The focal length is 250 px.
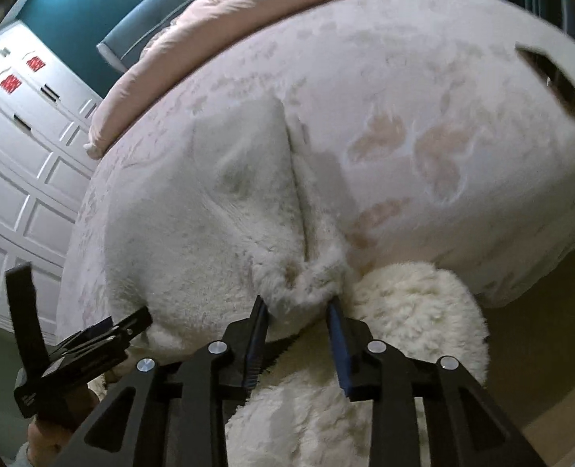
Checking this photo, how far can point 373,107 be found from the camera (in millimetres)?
229

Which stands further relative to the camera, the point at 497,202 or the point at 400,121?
the point at 400,121

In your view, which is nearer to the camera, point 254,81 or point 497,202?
point 497,202

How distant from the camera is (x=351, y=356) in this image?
0.073 metres

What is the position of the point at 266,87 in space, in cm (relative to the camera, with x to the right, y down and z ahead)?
(-3.7, -24.3, 35.4)

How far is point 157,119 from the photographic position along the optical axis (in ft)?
1.952

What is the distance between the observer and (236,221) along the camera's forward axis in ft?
0.505

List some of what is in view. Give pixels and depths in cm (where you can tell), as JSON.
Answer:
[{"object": "fluffy cream rug", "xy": [378, 332]}, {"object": "garment", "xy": [217, 217], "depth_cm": 16.4}]

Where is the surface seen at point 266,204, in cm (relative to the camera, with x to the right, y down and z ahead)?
(-1.3, -1.8, 15.1)

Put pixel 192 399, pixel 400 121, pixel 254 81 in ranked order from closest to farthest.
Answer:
pixel 192 399 → pixel 400 121 → pixel 254 81

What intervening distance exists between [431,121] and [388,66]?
0.133 meters

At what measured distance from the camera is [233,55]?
1.858 ft

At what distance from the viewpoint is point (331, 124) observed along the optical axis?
245 mm

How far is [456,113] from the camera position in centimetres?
18.0

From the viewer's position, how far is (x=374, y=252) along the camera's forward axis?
0.171 m

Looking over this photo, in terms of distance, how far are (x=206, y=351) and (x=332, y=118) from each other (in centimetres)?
25.6

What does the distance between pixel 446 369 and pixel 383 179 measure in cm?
16.2

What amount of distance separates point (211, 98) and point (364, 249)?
1.514ft
